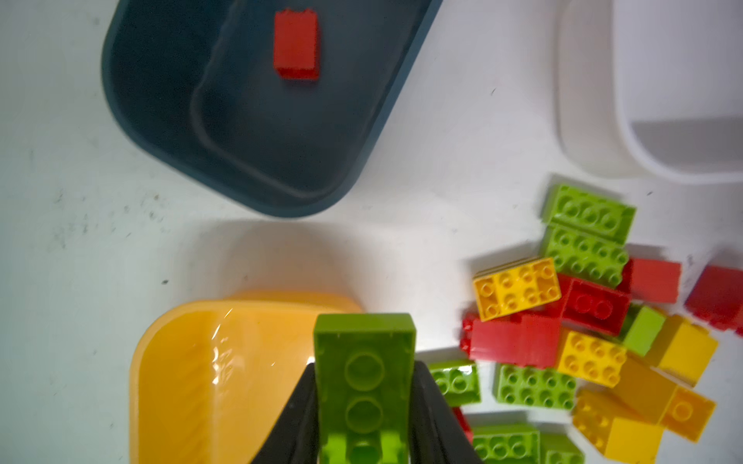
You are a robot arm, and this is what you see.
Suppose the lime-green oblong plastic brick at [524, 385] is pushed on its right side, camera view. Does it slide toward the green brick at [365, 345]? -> yes
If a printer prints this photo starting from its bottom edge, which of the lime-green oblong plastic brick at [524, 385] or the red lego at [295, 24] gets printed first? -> the lime-green oblong plastic brick
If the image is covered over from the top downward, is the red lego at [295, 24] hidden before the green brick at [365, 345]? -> yes
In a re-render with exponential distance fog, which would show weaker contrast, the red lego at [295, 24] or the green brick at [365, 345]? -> the red lego
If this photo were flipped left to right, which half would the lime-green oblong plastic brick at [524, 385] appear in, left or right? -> left
